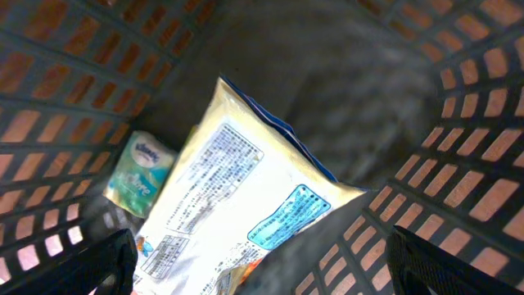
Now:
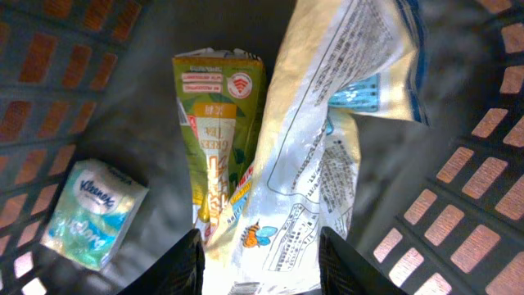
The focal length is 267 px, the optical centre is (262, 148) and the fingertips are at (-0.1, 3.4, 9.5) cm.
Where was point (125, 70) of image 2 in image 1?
[171, 78]
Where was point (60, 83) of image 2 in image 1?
[135, 77]
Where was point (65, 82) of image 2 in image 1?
[138, 76]
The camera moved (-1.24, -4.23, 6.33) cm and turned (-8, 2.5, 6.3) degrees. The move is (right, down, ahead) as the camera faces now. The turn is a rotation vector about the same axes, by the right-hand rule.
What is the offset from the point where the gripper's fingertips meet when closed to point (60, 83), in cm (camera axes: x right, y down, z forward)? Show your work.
Match in image 1: (135, 77)
Lens distortion: small
With the camera's turn undone = (135, 77) rotated by (8, -2.5, -6.3) degrees = (104, 50)
Parallax in x = 104 - 60 = 44 px
Pixels from centre = 104 - 262 = -158 px
Depth = (focal length × move right - pixels from centre × move ahead) / parallax = (267 × (-1.24) - (-158) × 6.33) / 44 = (-331.08 - (-1000.14)) / 44 = 669.06 / 44 = 15.2 cm
Right of the camera ≈ -11.7 cm
Down from the camera ≈ -3.7 cm
Offset = (right, down, depth) - fingertips = (-11.7, -3.7, 15.2) - (-0.1, 3.4, 9.5) = (-11.6, -7.1, 5.7) cm
Between the fingers? no
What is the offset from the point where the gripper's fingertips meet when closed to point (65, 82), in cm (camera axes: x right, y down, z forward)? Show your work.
Match in image 1: (138, 76)
Lens distortion: small
With the camera's turn undone = (138, 76) rotated by (8, -2.5, -6.3) degrees = (107, 48)
Parallax in x = 107 - 65 = 42 px
Pixels from centre = 107 - 262 = -155 px
Depth = (focal length × move right - pixels from centre × move ahead) / parallax = (267 × (-1.24) - (-155) × 6.33) / 42 = (-331.08 - (-981.15)) / 42 = 650.07 / 42 = 15.5 cm
Right of the camera ≈ -11.6 cm
Down from the camera ≈ -3.9 cm
Offset = (right, down, depth) - fingertips = (-11.6, -3.9, 15.5) - (-0.1, 3.4, 9.5) = (-11.5, -7.3, 6.0) cm
Between the fingers? no
